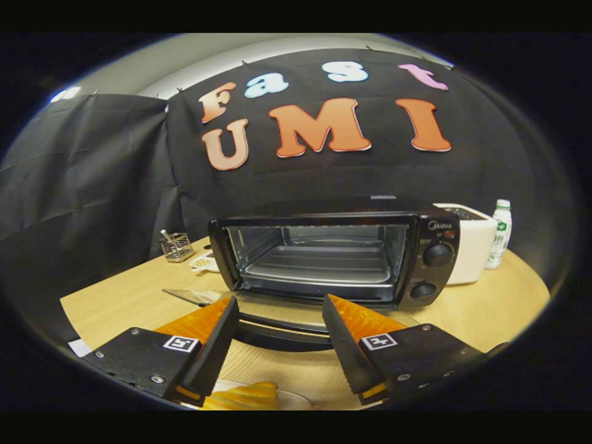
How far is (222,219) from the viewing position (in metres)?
0.28

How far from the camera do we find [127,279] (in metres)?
0.42

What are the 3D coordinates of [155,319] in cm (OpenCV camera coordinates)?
(-25.8, 20.7, 26.4)

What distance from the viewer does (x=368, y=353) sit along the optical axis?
63mm

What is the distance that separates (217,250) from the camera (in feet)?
0.99

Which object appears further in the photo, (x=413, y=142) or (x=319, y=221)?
(x=413, y=142)

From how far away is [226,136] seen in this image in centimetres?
87.6

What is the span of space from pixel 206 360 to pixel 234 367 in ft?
0.62

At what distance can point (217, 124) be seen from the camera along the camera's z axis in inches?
34.11

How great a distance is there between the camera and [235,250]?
316 millimetres

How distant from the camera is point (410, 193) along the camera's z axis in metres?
0.70

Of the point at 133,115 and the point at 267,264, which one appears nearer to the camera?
the point at 267,264

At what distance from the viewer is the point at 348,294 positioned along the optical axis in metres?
0.27

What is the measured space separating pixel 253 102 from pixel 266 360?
1035 millimetres

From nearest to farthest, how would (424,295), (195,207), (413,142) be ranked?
(424,295) → (413,142) → (195,207)

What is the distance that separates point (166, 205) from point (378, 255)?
110.6 centimetres

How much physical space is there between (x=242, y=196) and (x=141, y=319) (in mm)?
788

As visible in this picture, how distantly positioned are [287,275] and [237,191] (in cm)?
75.9

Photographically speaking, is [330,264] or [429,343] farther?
[330,264]

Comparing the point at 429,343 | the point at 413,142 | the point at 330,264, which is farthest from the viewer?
the point at 413,142

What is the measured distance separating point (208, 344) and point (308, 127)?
848 millimetres

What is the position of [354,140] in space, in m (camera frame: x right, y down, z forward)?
(0.232, -0.366, 0.707)

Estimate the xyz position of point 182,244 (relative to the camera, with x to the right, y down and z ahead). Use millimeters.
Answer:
(-368, 82, 582)
